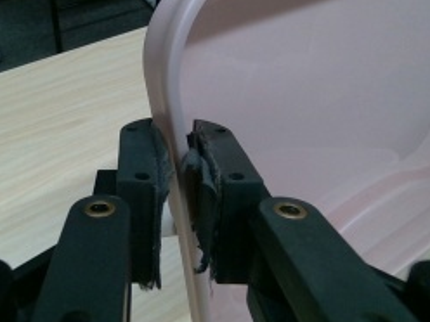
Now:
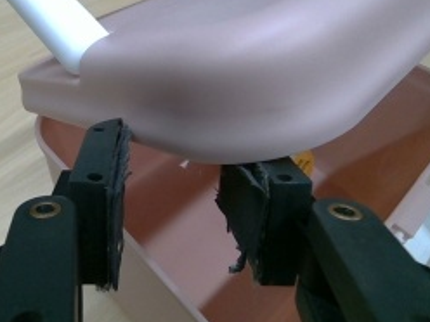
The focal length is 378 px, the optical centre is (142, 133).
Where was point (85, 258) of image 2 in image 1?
on the gripper
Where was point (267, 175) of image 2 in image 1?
on the gripper
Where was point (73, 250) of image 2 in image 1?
on the gripper
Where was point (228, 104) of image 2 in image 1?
moved
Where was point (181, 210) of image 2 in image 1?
out of view
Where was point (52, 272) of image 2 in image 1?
on the gripper
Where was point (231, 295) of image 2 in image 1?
out of view
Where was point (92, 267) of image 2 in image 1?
on the gripper
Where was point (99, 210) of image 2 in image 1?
on the gripper
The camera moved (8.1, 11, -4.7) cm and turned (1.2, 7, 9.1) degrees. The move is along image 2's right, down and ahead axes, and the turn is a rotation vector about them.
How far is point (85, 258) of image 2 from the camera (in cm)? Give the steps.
Match in image 1: it moves with the camera, so can't triangulate
Depth ≈ 7.7 cm
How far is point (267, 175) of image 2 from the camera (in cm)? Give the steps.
Match in image 1: it moves with the camera, so can't triangulate
Depth ≈ 7.7 cm
